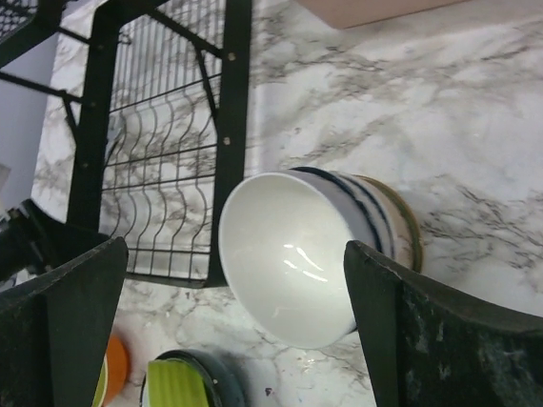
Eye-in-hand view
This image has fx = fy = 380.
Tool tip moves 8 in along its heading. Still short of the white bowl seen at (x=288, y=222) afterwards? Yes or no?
no
